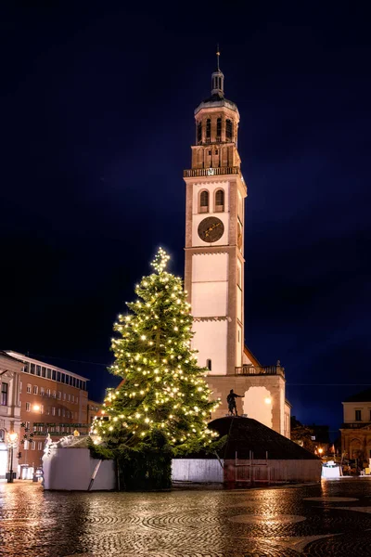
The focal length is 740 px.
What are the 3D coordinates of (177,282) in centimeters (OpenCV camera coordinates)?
(-37, 19, 3416)

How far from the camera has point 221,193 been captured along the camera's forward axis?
5803 centimetres

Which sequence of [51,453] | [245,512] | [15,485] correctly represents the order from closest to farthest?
[245,512] < [51,453] < [15,485]

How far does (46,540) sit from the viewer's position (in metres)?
13.2

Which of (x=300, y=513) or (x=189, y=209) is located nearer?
(x=300, y=513)

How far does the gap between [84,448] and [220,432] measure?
11844mm

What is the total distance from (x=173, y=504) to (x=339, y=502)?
18.6 ft

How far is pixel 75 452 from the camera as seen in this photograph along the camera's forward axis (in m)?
29.0

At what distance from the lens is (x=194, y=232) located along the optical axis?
5738 cm

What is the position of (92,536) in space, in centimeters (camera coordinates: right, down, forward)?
(-175, 484, 1384)

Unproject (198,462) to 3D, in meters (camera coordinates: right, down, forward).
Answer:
(0.61, 9.03, 36.06)

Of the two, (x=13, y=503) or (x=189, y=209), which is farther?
(x=189, y=209)

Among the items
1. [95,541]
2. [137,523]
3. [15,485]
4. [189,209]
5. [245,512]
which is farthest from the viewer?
[189,209]

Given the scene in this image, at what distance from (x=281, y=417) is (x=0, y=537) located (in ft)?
139

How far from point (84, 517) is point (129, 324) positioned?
1638cm

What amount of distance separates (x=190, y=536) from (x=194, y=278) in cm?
4288

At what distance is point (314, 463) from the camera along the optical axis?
39.4m

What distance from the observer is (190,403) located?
3275cm

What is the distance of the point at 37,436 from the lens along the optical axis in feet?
245

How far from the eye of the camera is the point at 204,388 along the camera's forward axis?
33.5 meters

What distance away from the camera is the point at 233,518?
17391 millimetres

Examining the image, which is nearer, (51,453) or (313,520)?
(313,520)

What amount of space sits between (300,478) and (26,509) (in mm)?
21217
